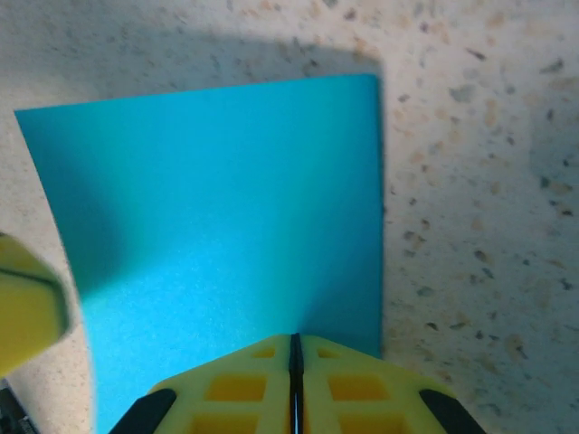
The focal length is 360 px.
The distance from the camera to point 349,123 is 3.3 in.
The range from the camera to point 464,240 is 2.9 in.
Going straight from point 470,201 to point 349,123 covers 1.3 in.
